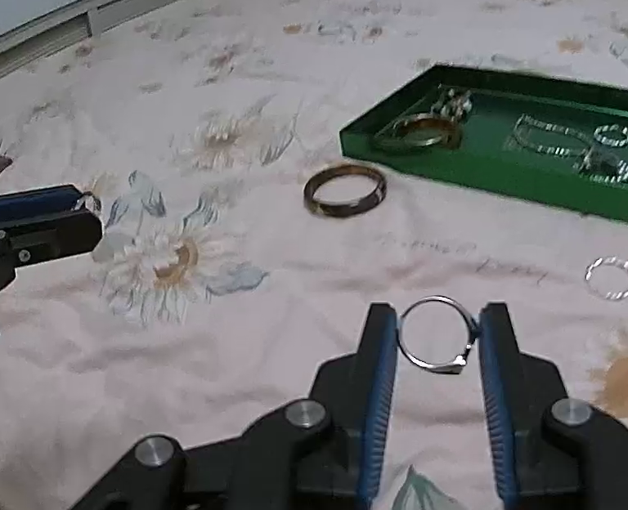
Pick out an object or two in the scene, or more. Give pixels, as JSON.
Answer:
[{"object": "set ring", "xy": [438, 343]}]

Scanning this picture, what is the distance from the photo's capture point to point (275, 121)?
1.978 feet

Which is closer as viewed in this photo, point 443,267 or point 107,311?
point 443,267

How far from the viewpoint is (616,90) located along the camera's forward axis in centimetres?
46.8

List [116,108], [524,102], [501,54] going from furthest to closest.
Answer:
[116,108]
[501,54]
[524,102]

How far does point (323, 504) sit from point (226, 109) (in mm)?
651

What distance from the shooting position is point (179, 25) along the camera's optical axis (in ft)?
4.068

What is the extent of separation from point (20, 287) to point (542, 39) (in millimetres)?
816

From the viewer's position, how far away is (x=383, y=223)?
1.340 feet

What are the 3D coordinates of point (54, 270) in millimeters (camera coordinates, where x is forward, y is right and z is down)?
(438, -252, 23)

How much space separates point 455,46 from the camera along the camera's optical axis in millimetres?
736

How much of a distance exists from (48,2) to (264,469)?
6.731 ft

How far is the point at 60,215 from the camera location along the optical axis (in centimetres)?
19.2

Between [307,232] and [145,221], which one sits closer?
[307,232]

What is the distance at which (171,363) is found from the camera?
0.341 meters

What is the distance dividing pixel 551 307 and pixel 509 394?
0.822ft

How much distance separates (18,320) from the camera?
1.299 feet

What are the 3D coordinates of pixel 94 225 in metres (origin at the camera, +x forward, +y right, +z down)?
(0.201, -0.095, -0.009)
